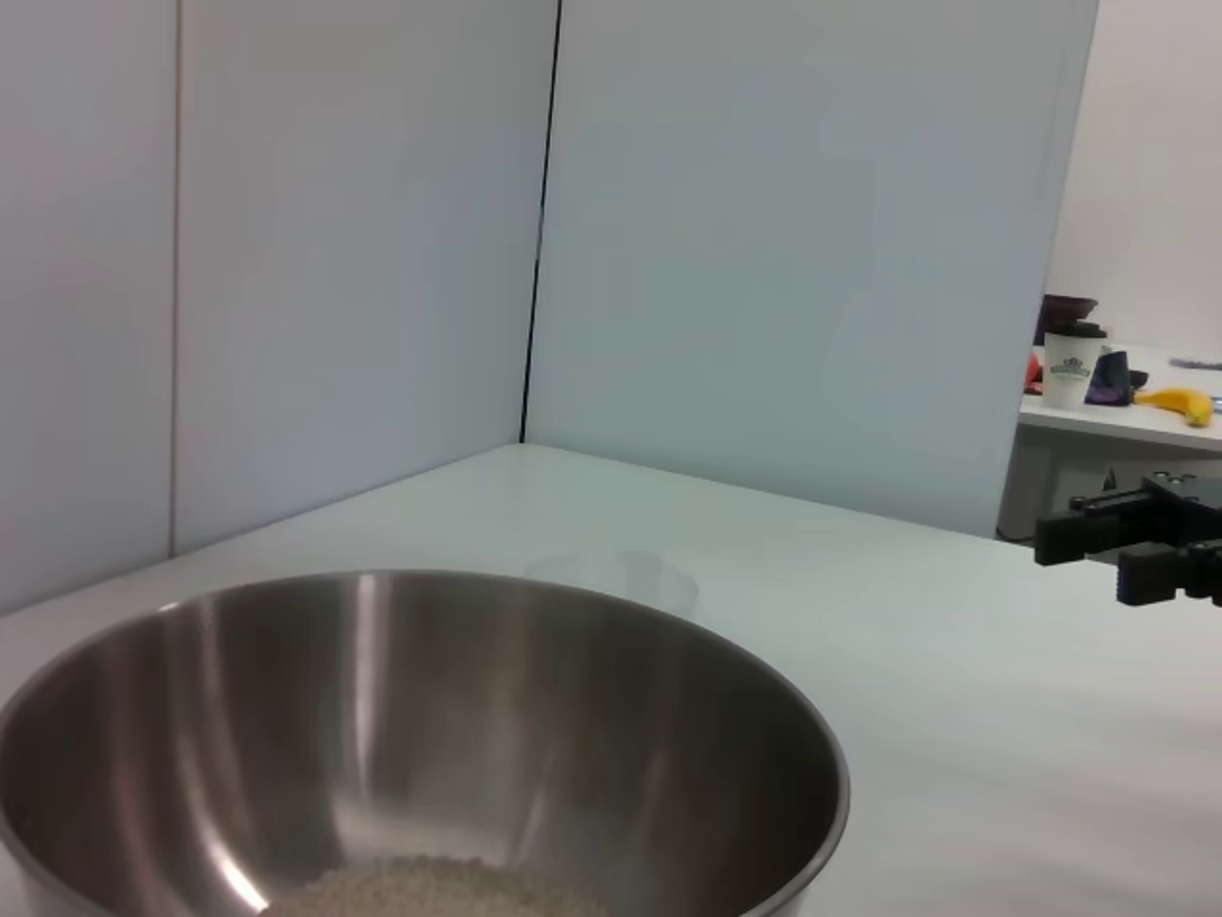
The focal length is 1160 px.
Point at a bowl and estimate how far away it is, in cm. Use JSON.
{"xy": [422, 747], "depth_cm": 41.6}
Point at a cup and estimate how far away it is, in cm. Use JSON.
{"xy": [615, 579], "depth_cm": 70.0}
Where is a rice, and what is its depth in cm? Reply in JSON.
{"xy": [422, 889], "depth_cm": 38.3}
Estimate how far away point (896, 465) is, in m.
0.92
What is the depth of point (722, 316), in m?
0.94
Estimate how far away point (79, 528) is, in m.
0.59
